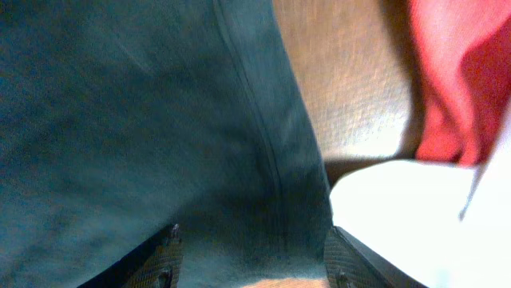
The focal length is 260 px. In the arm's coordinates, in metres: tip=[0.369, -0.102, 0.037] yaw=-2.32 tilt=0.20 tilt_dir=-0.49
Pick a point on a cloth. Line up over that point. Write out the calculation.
Cloth: at (156, 135)
Where the gripper would land: (257, 194)
Error right in the picture ≈ -0.052 m
Error up in the picture ≈ 0.028 m
Picture right, in the arm's axes = (cos(yaw), sin(yaw)) = (cos(-2.32), sin(-2.32)) = (-0.681, -0.732)
Picture up, in the arm's axes = (-sin(yaw), cos(yaw)) = (0.732, -0.681)
Move = error right * picture right + error up * picture up = -0.052 * (-0.681, -0.732) + 0.028 * (0.732, -0.681) = (0.056, 0.019) m
Goal = tip + move = (0.369, -0.102) + (0.056, 0.019) = (0.425, -0.083) m
Length of the move = sqrt(0.056^2 + 0.019^2) = 0.059 m
Lined up already (within 0.02 m)? 0.059 >= 0.02, so no
